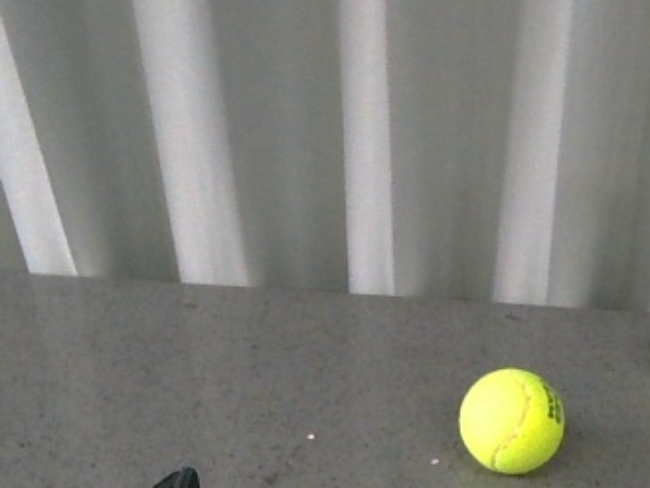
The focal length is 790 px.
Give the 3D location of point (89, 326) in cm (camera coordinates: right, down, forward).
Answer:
(-19.0, 7.0, 67.8)

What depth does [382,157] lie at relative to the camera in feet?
2.163

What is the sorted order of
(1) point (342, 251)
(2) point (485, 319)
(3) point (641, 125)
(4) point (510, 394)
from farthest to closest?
(1) point (342, 251)
(2) point (485, 319)
(3) point (641, 125)
(4) point (510, 394)

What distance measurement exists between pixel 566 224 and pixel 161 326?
0.351 meters

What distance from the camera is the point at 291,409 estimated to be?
0.564 metres

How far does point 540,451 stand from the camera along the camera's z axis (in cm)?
46.3

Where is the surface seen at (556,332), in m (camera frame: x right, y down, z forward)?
(0.197, 0.075, 0.651)

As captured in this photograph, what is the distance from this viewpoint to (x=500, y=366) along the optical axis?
0.607 m

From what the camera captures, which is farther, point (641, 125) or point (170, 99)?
point (170, 99)

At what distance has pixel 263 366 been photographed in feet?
2.024

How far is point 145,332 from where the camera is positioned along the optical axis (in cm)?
66.6

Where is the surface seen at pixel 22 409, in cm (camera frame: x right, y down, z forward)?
(-20.8, 11.7, 57.4)

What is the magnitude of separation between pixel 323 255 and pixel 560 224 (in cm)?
22.0

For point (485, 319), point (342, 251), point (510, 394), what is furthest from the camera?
point (342, 251)

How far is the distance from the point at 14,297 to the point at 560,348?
18.55 inches

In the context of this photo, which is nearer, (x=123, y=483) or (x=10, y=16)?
(x=123, y=483)

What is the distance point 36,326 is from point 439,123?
1.210 feet

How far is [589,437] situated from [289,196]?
34.2 cm

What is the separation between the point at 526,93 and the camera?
623 mm

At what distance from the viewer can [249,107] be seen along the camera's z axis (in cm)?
67.8

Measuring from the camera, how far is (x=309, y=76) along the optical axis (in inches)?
26.32

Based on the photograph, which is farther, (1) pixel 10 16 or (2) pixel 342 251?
(2) pixel 342 251

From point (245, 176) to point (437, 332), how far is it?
0.211m
